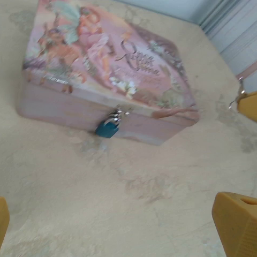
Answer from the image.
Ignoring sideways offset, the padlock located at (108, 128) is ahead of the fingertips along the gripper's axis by 7 inches.
